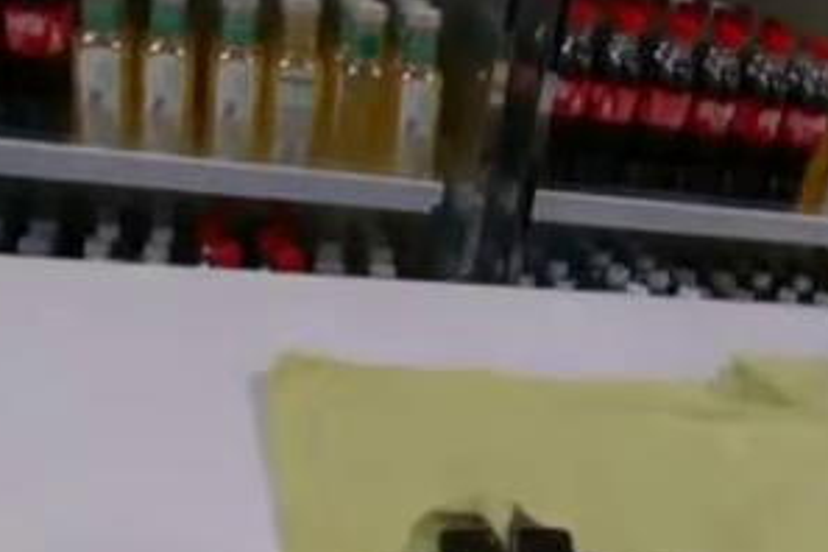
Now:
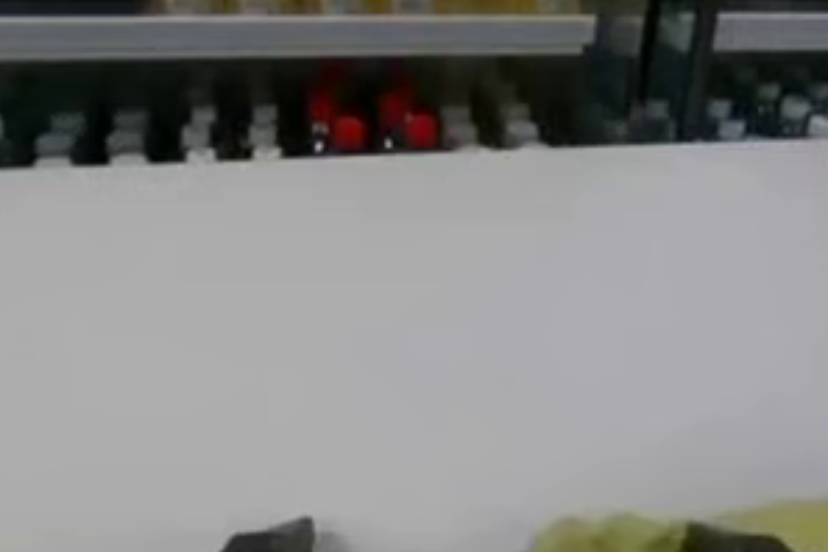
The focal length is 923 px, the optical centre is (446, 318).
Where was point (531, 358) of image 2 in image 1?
[246, 399]
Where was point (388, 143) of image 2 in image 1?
[266, 267]
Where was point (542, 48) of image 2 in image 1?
[397, 204]
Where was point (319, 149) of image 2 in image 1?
[205, 266]
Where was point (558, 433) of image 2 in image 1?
[244, 441]
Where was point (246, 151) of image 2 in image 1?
[141, 262]
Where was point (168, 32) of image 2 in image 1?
[83, 159]
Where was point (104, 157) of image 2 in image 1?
[13, 257]
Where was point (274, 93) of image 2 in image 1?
[172, 218]
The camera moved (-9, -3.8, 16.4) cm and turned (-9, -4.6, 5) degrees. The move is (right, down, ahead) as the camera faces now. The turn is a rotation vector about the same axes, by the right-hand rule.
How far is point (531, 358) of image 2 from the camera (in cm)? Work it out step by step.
In image 1: (246, 399)
Lens distortion: small
With the camera's turn undone = (246, 399) rotated by (9, 4.6, -5) degrees = (324, 267)
Disparity in x = 324 - 531 = -207 px
Pixels from centre = 324 - 446 = -122 px
Depth = (focal length × move right - pixels from centre × move ahead) / disparity = (923 × (-9) - (-122) × 16.4) / (-207) = (-8307 - (-2000.8)) / (-207) = -6306.2 / (-207) = 30.5 cm
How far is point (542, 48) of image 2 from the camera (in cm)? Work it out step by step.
In image 1: (397, 204)
Lens distortion: small
With the camera's turn undone = (397, 204) rotated by (9, 4.6, -5) degrees = (454, 55)
Disparity in x = 454 - 542 = -88 px
Pixels from centre = 454 - 446 = 8 px
Depth = (focal length × move right - pixels from centre × move ahead) / disparity = (923 × (-9) - 8 × 16.4) / (-88) = (-8307 - 131.2) / (-88) = -8438.2 / (-88) = 95.9 cm
